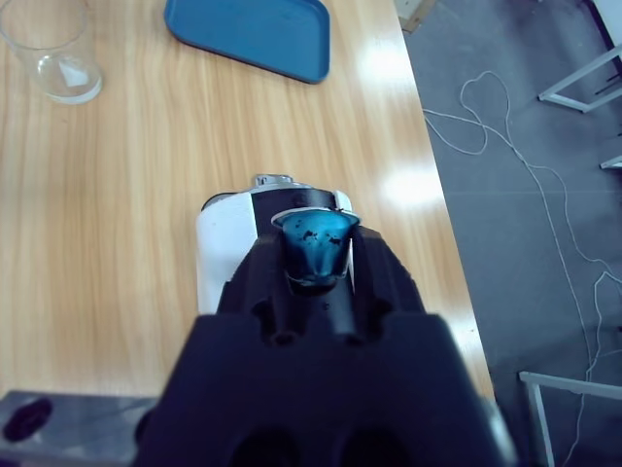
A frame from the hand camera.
The depth of the blue capsule located at 313,250 is 0.120 m.
The white coffee machine located at 225,255 is at a depth of 0.153 m.
The spot at 595,105 is at a depth of 2.480 m.
Between the blue capsule located at 313,250 and the white coffee machine located at 225,255, the distance is 0.058 m.
The photo places the spot at 68,104 at a depth of 0.318 m.
Measured from the camera, the spot at 167,296 is 0.317 m away.
The depth of the spot at 584,87 is 2.586 m.
Checking the spot at 513,104 against the spot at 363,105, the farther from the camera turns out to be the spot at 513,104.
